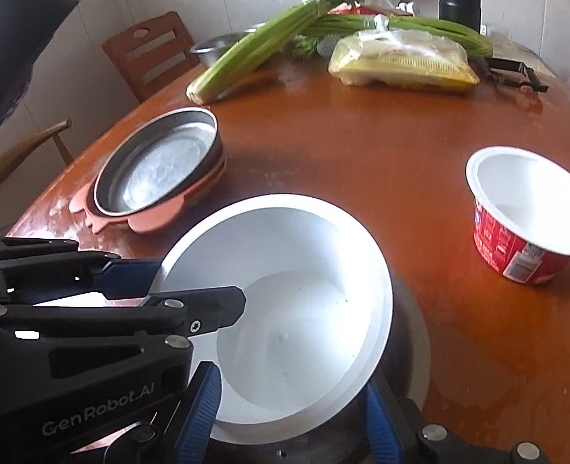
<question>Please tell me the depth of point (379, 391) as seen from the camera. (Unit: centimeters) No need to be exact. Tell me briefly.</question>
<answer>Looking through the camera, point (379, 391) is about 9 centimeters away.</answer>
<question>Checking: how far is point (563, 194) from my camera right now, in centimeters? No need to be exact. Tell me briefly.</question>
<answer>From the lens, point (563, 194) is about 18 centimeters away.</answer>
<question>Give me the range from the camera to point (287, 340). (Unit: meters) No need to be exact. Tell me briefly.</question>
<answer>From where the picture was taken, point (287, 340) is about 0.16 meters away.</answer>
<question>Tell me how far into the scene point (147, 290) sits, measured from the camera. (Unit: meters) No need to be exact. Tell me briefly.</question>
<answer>Looking through the camera, point (147, 290) is about 0.15 meters away.</answer>
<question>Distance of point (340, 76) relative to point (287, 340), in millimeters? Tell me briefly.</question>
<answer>distance from point (287, 340) to point (340, 76) is roughly 409 millimeters</answer>
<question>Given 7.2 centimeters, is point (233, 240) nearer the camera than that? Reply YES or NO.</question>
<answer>NO.</answer>
